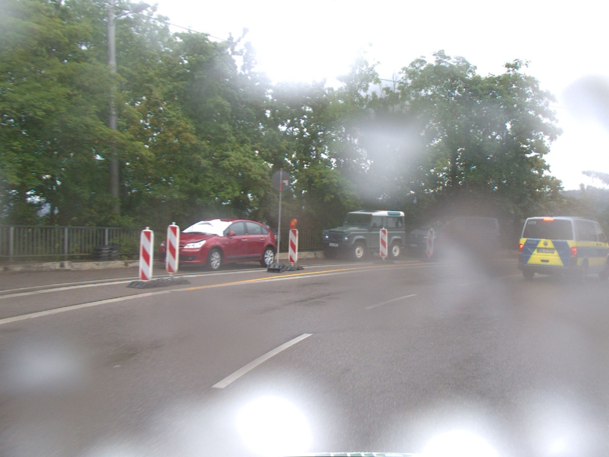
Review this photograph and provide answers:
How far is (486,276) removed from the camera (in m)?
18.9

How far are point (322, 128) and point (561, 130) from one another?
1339 cm

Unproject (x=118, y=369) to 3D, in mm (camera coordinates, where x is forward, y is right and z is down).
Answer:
(6419, -1907, 1382)

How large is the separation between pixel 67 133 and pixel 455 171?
23.4m

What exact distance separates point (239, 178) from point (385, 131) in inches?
363

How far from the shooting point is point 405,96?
3827cm

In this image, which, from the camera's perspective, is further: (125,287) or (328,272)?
(328,272)

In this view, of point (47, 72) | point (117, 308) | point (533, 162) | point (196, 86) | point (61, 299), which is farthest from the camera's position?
point (533, 162)

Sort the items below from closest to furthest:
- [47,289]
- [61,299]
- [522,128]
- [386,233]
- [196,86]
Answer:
[61,299] < [47,289] < [386,233] < [196,86] < [522,128]

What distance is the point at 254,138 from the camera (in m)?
27.5

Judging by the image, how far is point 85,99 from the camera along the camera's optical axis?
18.6m

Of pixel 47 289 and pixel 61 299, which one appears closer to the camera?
pixel 61 299

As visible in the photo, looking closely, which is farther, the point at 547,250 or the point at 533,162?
the point at 533,162

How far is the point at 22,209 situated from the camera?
62.1ft

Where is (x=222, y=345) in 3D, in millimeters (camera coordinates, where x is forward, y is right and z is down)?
(7711, -1017, 1386)

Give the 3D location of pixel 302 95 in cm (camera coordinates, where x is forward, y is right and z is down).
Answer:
(2926, -9, -603)

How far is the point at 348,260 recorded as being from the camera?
24.9m

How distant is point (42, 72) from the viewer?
17.8m

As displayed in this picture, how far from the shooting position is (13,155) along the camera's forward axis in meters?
16.4

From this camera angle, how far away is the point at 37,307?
10.2 metres

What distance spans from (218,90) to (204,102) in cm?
74

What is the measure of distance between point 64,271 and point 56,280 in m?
1.49

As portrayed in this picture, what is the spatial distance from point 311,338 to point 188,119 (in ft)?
56.2
